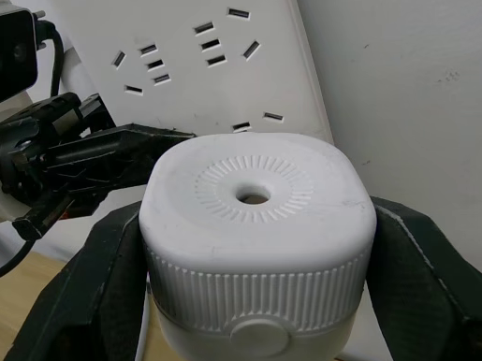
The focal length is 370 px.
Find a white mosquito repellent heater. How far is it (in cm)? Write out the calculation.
Pixel: (255, 227)
Endpoints: (147, 264), (368, 264)
Span in the image = 368 − 147 = 221 px
Real span ≈ 4.9 cm
Distance from the camera = focal length × real span ÷ span in the image = 370 × 4.9 ÷ 221 = 8.2 cm
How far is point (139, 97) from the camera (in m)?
0.157
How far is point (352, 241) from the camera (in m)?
0.074
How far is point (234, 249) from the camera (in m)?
0.072
